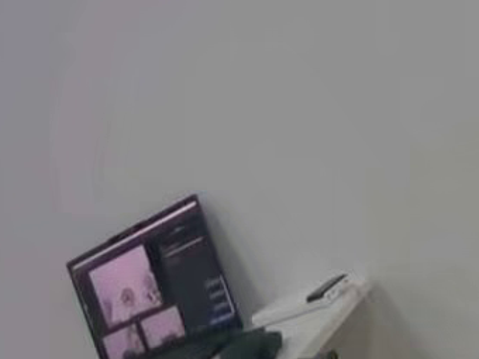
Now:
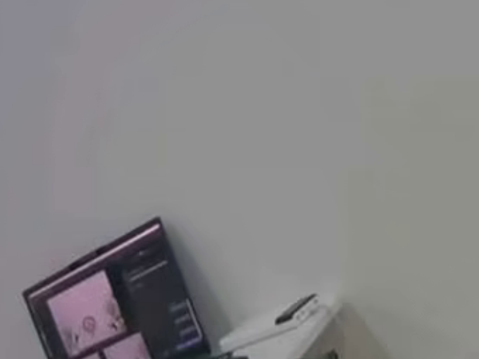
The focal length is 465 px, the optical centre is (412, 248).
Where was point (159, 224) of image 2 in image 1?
[196, 201]
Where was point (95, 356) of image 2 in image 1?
[132, 327]
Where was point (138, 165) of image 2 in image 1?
[177, 143]
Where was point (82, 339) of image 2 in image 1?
[121, 311]
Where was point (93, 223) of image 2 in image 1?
[133, 198]
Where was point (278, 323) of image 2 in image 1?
[309, 301]
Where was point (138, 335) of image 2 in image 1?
[174, 309]
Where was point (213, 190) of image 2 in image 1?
[248, 169]
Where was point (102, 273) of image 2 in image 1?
[140, 248]
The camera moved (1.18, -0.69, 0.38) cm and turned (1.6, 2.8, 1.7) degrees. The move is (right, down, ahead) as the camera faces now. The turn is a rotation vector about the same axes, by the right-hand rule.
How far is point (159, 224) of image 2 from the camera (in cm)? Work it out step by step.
Same point in image 1: (196, 201)
Lens distortion: small
Corrected for the turn = (196, 201) rotated by (-1.6, -2.8, -1.7) degrees = (167, 220)
Disparity in x = 167 - 159 = 8 px, too small to triangulate
Depth: about 78.3 cm
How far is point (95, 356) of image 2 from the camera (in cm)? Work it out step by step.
Same point in image 1: (132, 327)
Lens distortion: small
Corrected for the turn = (132, 327) rotated by (-1.6, -2.8, -1.7) degrees = (101, 352)
Disparity in x = 101 - 95 = 6 px, too small to triangulate
Depth: about 84.3 cm
